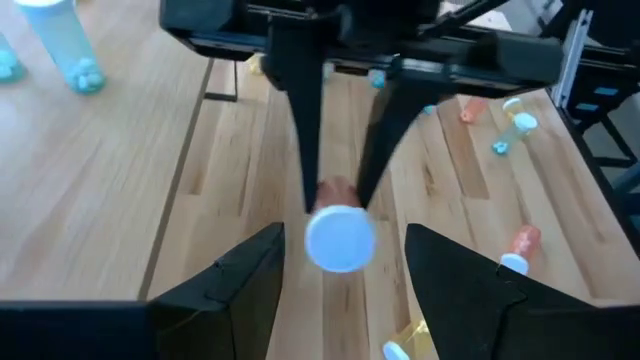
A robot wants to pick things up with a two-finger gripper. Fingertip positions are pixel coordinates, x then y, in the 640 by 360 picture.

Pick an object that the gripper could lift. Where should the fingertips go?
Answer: [[505, 236], [537, 264]]

